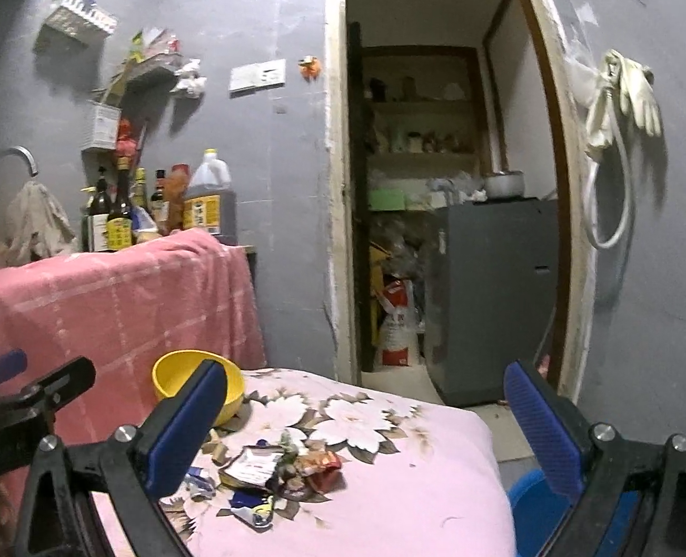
> So how far away from us is the blue basin at [544, 509] in this picture?
0.34 m.
> I'd like the distance from the camera to the surface at [447, 140].
1.92 m.
> is the camera less than 1 m away from the surface at [216, 240]
Yep.
> Please tell me the depth of the surface at [469, 277] as seen from the camera.
1.14 m.
> Depth ordering question: the surface at [481, 158] in front of the surface at [276, 232] relative to the camera?
Nope.
> What distance is the surface at [389, 6] from the camera at?
1.38 m.
> How far off is the surface at [386, 186] from whoever took this picture?
2.01 m.
